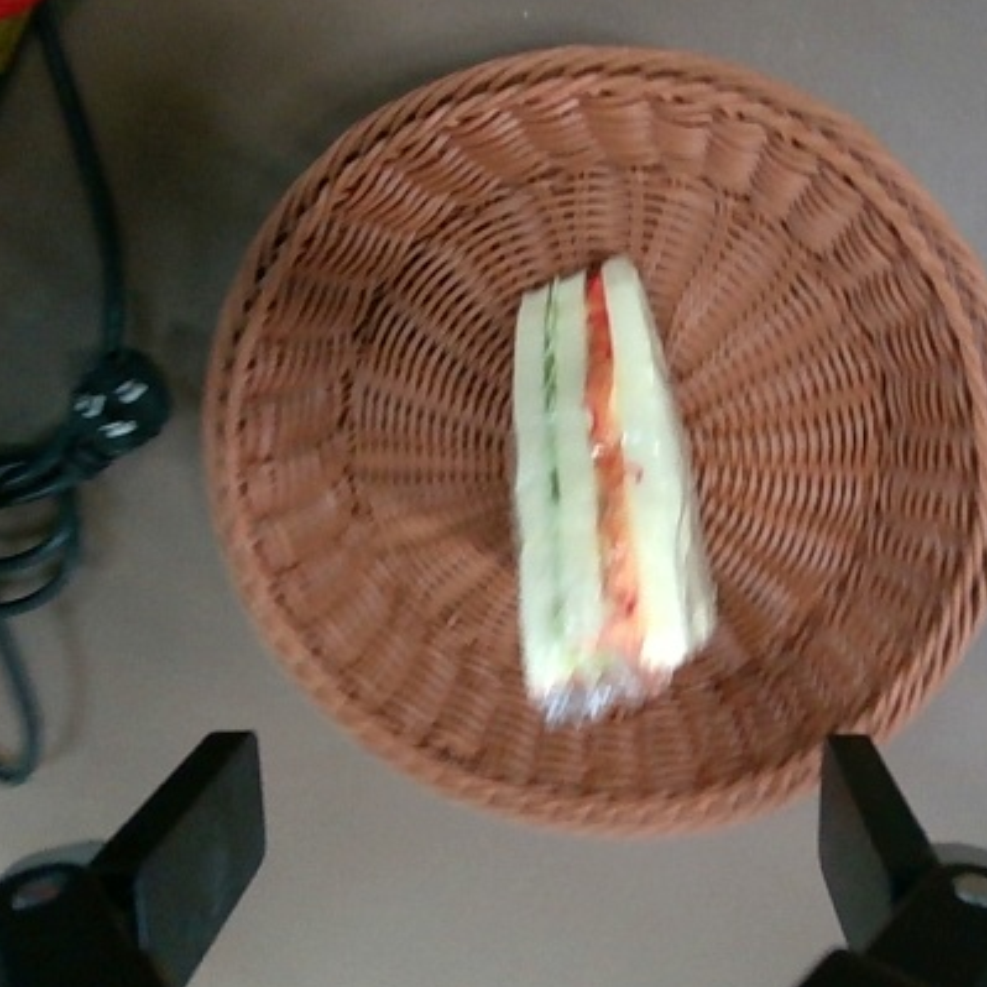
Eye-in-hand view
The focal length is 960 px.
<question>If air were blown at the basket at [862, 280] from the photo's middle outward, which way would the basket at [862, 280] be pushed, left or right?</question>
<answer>right</answer>
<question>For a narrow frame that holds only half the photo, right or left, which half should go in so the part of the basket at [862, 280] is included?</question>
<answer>right</answer>
